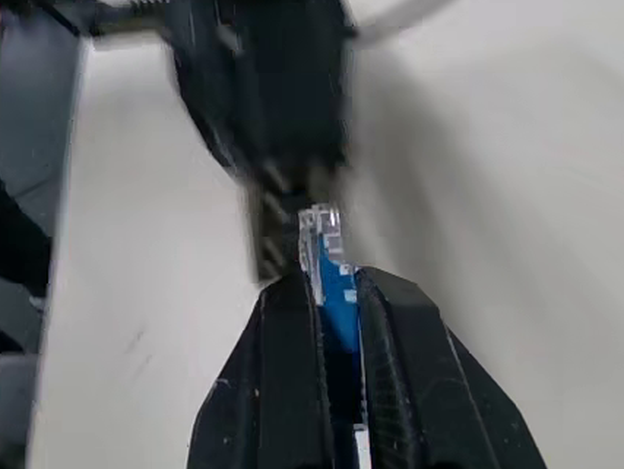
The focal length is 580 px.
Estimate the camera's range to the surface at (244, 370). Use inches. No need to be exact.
I'd say 3 in.
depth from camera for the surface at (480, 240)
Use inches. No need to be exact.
9 in from the camera.
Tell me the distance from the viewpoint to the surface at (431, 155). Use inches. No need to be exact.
It's about 10 in away.
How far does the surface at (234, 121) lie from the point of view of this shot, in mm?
Estimated at 130 mm.
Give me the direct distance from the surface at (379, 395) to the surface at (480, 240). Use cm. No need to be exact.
About 16 cm, straight-line.
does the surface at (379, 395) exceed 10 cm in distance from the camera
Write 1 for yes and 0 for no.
0
